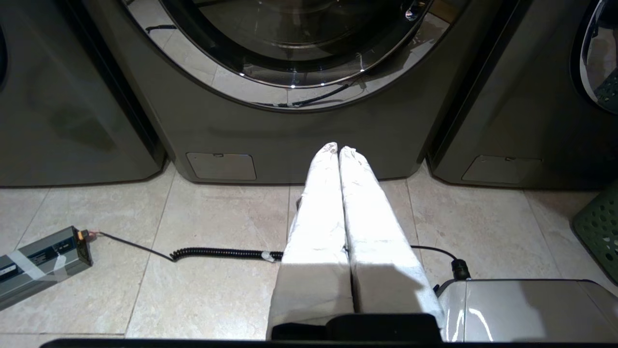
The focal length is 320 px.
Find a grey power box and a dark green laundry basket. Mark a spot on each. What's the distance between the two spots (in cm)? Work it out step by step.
Grey power box: at (52, 259), depth ≈ 70.7 cm
Dark green laundry basket: at (595, 220), depth ≈ 75.1 cm
Gap in the image plane ≈ 125.8 cm
Depth gap = 75.1 - 70.7 = 4.4 cm
Straight-line distance = sqrt(gap in the image plane^2 + depth gap^2) = sqrt(125.8^2 + 4.4^2) = 125.9 cm
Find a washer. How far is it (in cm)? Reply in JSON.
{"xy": [267, 78], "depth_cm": 57.8}
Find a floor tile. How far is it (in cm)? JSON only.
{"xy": [119, 209], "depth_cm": 84.1}
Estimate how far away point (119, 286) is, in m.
0.72
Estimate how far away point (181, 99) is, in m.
0.63
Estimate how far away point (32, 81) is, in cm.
59.2
